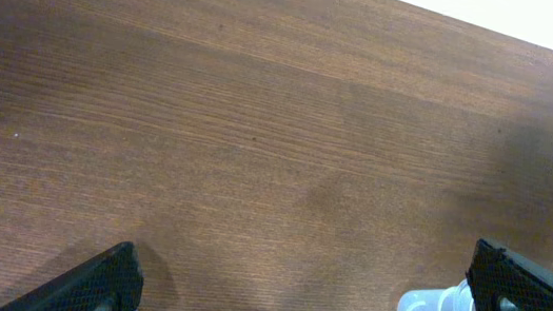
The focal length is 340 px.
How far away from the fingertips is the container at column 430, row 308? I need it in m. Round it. 0.27 m
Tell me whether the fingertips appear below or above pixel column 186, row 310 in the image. above
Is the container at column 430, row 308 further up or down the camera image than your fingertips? down
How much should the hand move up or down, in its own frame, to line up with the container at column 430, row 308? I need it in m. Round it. down: 0.20 m
